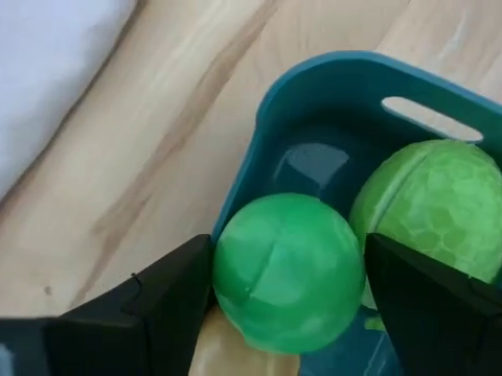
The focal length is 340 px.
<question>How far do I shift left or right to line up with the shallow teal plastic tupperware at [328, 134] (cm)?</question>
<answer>1.9 cm right.</answer>
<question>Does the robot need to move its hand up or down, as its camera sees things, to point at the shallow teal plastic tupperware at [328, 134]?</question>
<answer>Up.</answer>
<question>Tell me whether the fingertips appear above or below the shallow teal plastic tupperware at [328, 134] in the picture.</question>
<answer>Below.</answer>
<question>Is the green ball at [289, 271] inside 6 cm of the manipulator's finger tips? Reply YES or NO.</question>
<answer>YES.</answer>
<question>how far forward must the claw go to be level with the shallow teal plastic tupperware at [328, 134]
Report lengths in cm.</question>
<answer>Around 3.8 cm.</answer>
